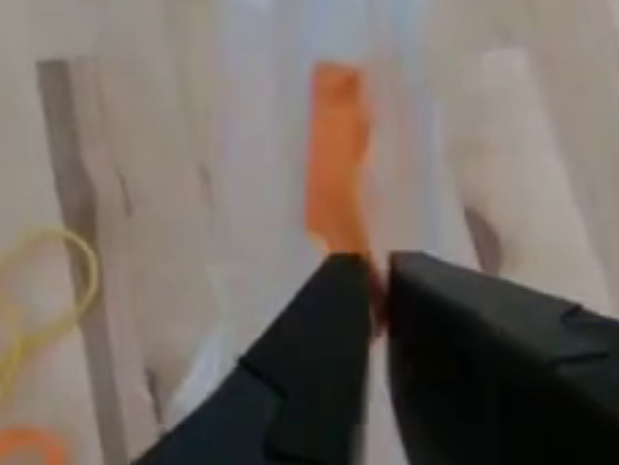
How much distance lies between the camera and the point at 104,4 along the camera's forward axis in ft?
0.93

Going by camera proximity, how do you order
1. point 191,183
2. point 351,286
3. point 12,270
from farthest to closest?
point 191,183 > point 12,270 > point 351,286

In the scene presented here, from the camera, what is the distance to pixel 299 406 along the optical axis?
0.07 m

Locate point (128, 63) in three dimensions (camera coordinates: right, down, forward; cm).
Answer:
(-5.9, -5.5, 28.2)

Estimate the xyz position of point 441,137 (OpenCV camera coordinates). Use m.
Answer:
(0.046, -0.034, 0.307)

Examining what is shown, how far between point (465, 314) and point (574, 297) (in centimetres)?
23.6

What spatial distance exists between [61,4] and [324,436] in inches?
9.77

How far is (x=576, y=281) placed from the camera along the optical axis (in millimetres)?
309

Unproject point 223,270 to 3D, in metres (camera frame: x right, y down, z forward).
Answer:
(-0.027, 0.011, 0.276)

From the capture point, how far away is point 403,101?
30.6 cm

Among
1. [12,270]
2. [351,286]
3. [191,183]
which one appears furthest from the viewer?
[191,183]

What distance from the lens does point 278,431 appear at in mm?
64

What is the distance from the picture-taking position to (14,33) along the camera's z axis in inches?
10.80

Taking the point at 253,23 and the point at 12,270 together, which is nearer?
the point at 12,270

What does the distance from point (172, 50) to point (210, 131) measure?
0.101ft

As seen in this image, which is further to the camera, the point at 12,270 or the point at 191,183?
the point at 191,183

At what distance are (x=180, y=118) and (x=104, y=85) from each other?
2.7 centimetres

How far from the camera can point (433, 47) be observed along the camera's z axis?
314mm

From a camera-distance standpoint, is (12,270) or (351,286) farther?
(12,270)

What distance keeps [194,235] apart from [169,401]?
0.05 m

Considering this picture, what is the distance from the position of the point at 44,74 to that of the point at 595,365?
9.43 inches

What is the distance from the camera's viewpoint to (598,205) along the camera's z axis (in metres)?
0.32

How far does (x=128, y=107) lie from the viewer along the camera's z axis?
279 mm
